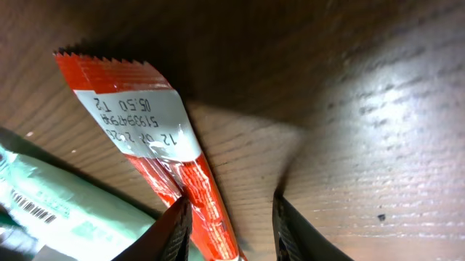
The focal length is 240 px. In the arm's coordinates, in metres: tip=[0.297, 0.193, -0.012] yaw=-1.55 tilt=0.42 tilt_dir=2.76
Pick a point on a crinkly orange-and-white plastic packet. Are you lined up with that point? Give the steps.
Crinkly orange-and-white plastic packet: at (126, 94)
Where the gripper would land: (232, 200)
Offset right in the picture ≈ -0.028 m
Offset up in the picture ≈ 0.055 m
Picture right, in the arm's axes = (cos(yaw), sin(yaw)) = (cos(-1.55), sin(-1.55)) = (0.021, -1.000)
Picture up, in the arm's axes = (-sin(yaw), cos(yaw)) = (1.000, 0.021)
Move = offset right · picture right + offset up · picture up = -0.028 · (0.021, -1.000) + 0.055 · (1.000, 0.021) = (0.054, 0.029) m
New position = tip + move = (0.297, 0.193) + (0.054, 0.029) = (0.351, 0.222) m
Length of the move = √(0.054² + 0.029²) = 0.061 m
Lined up (within 0.02 m)? 0.061 ≥ 0.02, so no
